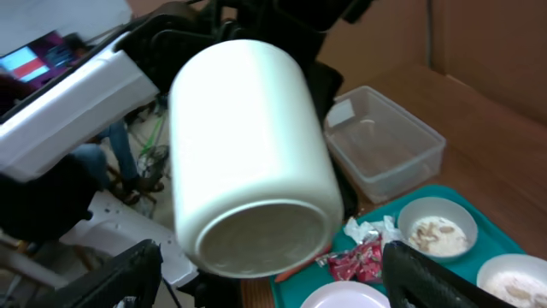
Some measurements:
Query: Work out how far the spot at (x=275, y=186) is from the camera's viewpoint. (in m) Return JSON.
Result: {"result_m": 0.081}
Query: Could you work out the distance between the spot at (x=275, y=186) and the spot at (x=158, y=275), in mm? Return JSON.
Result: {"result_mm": 53}
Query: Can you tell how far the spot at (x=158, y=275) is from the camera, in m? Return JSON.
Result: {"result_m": 0.094}
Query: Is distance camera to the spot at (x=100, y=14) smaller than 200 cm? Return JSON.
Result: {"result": false}
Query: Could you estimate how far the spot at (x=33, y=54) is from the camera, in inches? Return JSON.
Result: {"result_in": 115.4}
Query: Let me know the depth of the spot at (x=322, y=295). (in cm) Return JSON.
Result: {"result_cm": 49.8}
